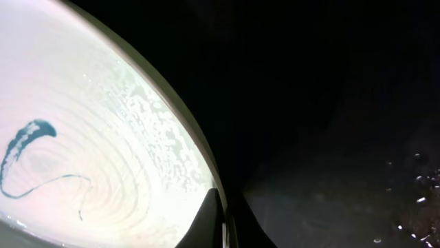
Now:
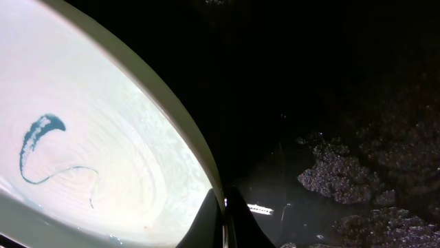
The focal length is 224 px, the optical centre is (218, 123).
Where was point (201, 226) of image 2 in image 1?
on the gripper
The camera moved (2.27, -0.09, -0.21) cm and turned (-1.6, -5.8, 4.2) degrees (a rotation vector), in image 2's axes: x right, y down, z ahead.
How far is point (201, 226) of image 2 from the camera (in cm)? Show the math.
Same point in image 1: it moves with the camera, so can't triangulate
Estimated depth: about 6.3 cm
